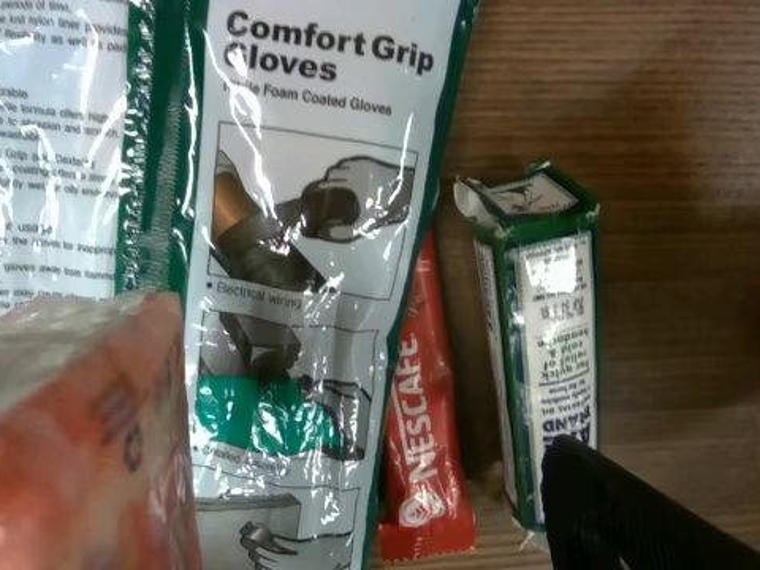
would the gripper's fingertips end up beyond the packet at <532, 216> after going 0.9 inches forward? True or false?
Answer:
false
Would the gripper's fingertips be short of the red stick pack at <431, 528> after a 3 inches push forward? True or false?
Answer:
false
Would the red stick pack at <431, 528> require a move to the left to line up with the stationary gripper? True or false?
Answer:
true
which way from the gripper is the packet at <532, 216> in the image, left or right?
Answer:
right
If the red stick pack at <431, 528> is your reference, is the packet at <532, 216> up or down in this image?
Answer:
up
